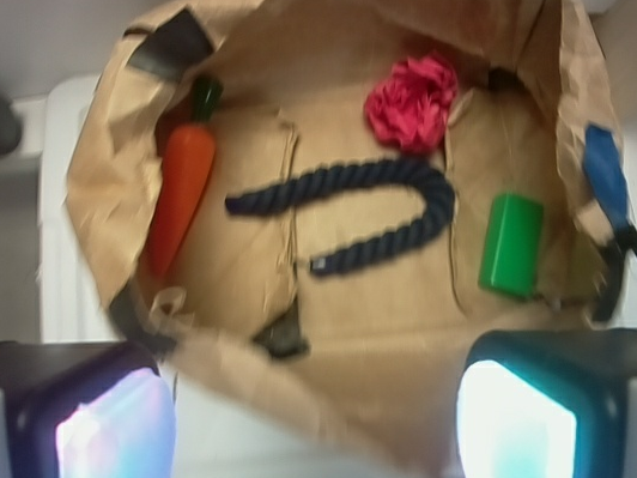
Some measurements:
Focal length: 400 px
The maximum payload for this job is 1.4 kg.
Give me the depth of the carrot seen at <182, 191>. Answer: 24.3 cm
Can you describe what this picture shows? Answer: A gripper's two jaws are seen at the bottom edge of a view into a brown paper container holding a carrot, a dark twisted rope, a crumpled pinkish-red item and a green block.
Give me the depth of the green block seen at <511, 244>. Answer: 24.6 cm
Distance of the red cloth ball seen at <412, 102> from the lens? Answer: 24.0 cm
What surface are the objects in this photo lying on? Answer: Brown paper
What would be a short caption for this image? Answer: Assorted objects in brown paper below a gripper
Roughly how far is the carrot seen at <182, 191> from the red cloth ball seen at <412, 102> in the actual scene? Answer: 15.2 cm
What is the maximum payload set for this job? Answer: The maximum payload is 1.4 kg.
